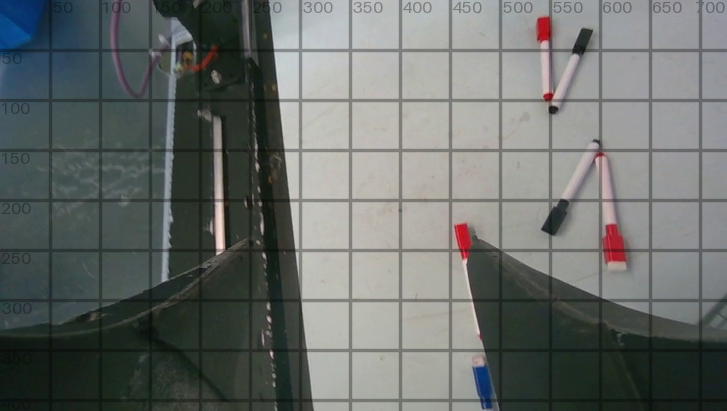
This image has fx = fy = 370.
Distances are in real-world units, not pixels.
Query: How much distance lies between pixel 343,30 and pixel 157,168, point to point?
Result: approx 302 mm
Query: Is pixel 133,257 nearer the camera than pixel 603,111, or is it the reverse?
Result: Pixel 603,111, I think.
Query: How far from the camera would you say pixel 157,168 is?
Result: It's roughly 473 mm from the lens.
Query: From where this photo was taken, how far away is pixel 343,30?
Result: Estimated at 487 mm.
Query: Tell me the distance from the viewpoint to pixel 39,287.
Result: I'd say 452 mm.
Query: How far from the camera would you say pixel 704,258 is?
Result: It's roughly 303 mm from the lens.
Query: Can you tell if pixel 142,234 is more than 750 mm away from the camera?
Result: no
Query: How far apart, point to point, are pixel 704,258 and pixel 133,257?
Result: My estimate is 571 mm.
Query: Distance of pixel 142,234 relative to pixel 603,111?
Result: roughly 528 mm
